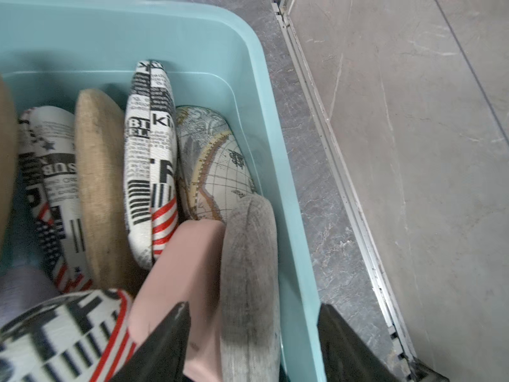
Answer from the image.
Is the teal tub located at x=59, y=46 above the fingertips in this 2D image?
Yes.
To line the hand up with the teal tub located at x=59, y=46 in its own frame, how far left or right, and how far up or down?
Left 15.0 centimeters, up 10.7 centimeters.
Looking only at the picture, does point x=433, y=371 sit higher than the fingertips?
No.
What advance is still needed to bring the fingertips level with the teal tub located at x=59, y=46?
Around 12.5 centimeters.
